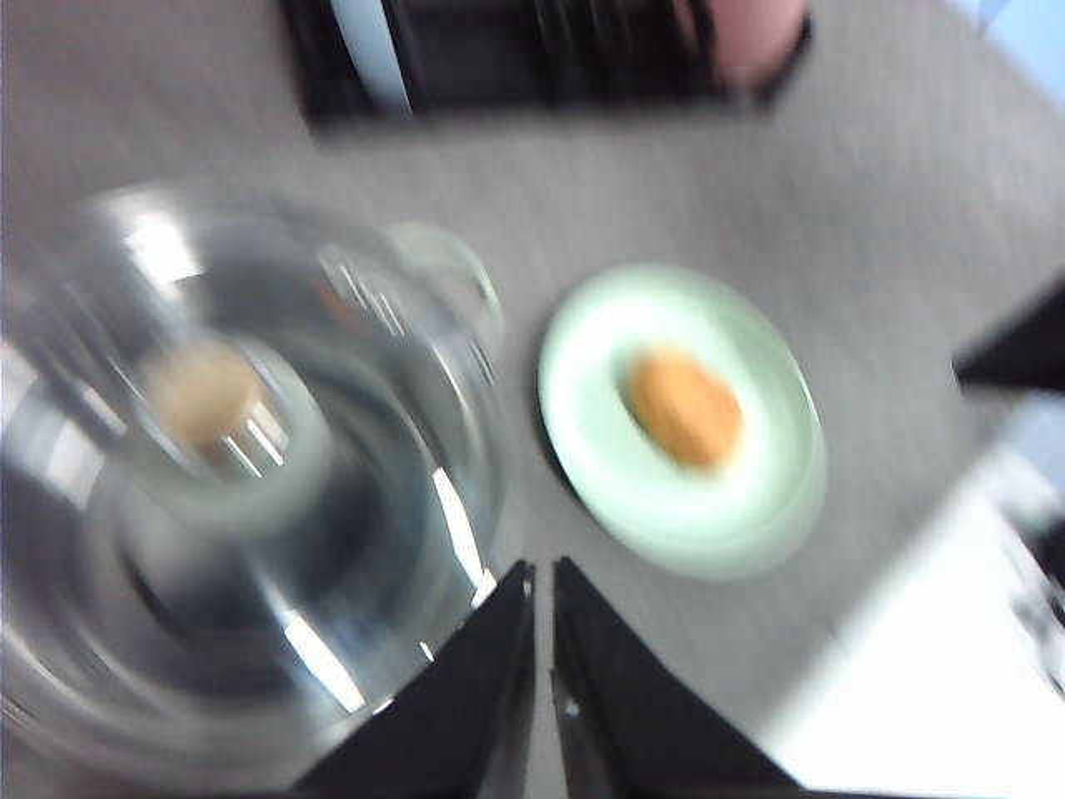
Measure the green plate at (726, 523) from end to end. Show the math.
Actual size ≈ 24.6 cm
Endpoints: (607, 271), (757, 570)
Size in pixels = √((757 − 607)² + (570 − 271)²) = 335 px
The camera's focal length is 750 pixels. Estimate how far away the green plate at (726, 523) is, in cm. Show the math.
Distance from the camera = focal length × actual size / size in pixels = 750 × 24.6 / 335 = 55.1 cm
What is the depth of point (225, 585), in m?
0.400
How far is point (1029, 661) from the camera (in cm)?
53.1
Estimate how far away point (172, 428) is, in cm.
26.9
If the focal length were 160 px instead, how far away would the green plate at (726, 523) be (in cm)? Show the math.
Distance from the camera = focal length × actual size / size in pixels = 160 × 24.6 / 335 = 11.7 cm
